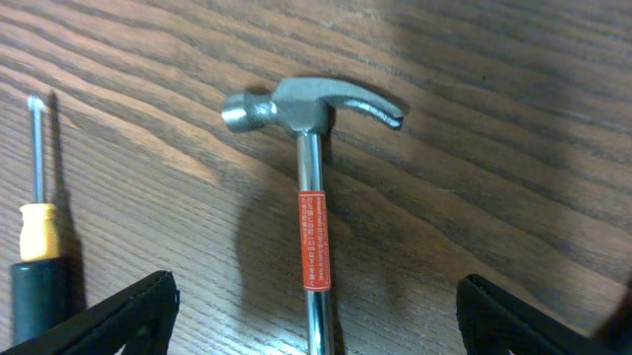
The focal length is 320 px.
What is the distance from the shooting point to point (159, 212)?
0.14m

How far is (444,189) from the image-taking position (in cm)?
12.0

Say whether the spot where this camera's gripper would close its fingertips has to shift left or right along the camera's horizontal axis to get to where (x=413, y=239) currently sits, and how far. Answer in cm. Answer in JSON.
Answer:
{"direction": "right", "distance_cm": 3.6}

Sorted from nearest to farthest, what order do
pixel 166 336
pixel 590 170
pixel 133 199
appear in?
pixel 166 336, pixel 590 170, pixel 133 199

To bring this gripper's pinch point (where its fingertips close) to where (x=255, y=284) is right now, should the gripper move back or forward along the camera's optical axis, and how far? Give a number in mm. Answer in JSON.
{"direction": "forward", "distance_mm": 33}

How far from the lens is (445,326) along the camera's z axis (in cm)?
11.6

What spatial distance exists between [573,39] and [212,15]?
0.479 ft

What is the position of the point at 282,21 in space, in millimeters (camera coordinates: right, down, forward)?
(-16, -68, 137)

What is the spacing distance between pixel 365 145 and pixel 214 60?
3.01 inches

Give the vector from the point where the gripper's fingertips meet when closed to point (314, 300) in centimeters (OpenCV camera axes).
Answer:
(-0.1, 0.9, 1.7)

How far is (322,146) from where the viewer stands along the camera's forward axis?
0.13 meters

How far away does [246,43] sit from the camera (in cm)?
13.9

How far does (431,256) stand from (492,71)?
75mm

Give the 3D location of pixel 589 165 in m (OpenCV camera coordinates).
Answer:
(0.097, -0.005, 0.113)

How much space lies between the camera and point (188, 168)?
13.7 centimetres

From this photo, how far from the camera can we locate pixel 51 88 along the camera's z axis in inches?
6.00

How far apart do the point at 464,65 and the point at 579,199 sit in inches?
2.51

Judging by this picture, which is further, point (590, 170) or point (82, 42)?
point (82, 42)

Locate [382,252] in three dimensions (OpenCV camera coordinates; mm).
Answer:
(24, 28, 122)

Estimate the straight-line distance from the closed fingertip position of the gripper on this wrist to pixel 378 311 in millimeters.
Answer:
37

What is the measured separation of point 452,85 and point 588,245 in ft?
0.24

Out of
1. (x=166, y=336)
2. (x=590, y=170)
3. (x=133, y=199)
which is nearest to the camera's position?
(x=166, y=336)

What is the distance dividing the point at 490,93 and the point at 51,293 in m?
0.19

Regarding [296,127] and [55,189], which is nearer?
[296,127]

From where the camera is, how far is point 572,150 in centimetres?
11.5

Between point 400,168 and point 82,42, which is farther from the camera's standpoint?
point 82,42

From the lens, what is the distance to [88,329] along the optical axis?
0.202 ft
